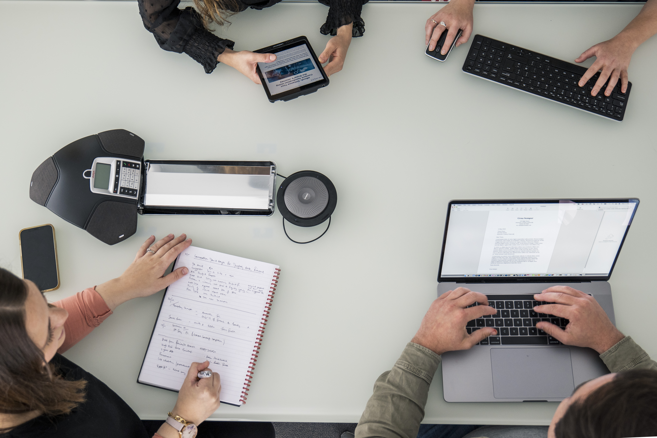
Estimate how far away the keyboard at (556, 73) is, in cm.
168.2
